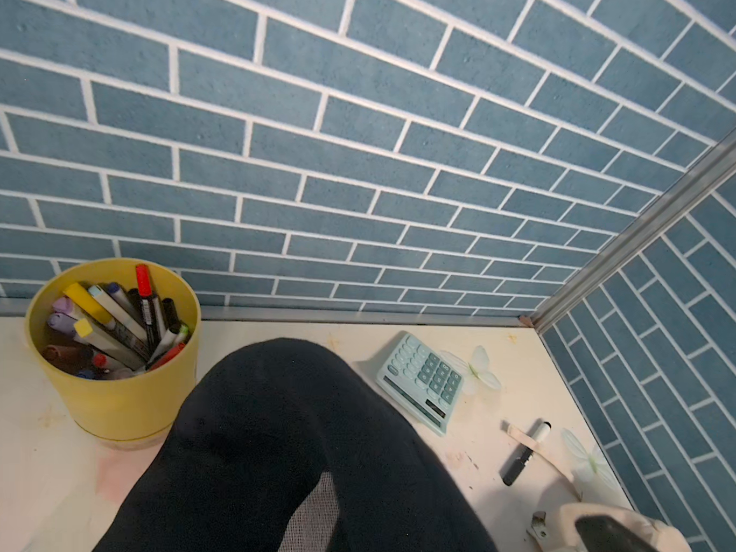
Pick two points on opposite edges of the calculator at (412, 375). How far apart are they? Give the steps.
Actual size ≈ 11.9 cm
Edges: (388, 357), (453, 406)
Apparent size = √((453 - 388)² + (406 - 357)²) = 81 px
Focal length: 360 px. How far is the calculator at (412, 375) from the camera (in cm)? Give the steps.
Distance = focal length · actual size / apparent size = 360 · 11.9 / 81 = 52.9 cm
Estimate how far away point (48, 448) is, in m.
0.353
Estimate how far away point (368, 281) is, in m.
0.580
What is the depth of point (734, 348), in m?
0.530
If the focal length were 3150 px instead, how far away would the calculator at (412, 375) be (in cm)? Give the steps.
Distance = focal length · actual size / apparent size = 3150 · 11.9 / 81 = 462.8 cm
